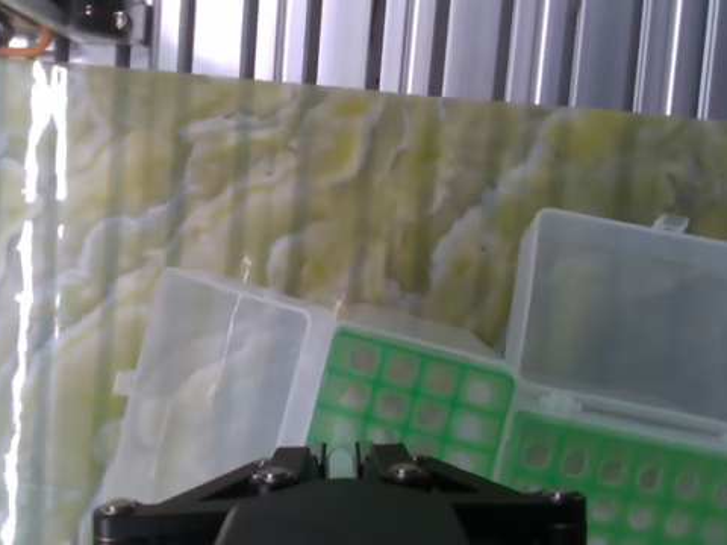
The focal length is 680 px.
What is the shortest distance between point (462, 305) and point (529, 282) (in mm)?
44

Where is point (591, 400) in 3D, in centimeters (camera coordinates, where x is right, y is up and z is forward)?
(10.4, -5.8, 31.4)

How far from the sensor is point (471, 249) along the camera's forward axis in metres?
0.43

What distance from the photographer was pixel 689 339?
1.406 feet

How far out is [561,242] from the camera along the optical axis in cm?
42.8

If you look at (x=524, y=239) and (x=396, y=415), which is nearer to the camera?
(x=396, y=415)

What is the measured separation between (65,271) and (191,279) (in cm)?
8.2

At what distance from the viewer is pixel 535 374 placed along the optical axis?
0.43m

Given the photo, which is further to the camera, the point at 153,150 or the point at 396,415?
the point at 153,150

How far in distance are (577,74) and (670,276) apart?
0.449 ft

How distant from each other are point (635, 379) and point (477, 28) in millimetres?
240

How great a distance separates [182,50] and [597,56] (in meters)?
0.26

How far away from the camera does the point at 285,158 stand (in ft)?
1.42

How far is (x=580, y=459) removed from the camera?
0.31 meters

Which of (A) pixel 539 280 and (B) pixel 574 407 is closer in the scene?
(B) pixel 574 407

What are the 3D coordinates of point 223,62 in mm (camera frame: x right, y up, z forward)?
(-89, 133, 432)

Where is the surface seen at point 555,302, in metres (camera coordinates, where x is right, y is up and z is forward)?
(0.120, -0.018, 0.431)

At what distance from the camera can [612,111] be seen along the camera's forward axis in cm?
42.5

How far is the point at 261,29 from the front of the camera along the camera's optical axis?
430mm

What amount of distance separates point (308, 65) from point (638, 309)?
0.26 m

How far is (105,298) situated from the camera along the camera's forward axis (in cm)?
44.2
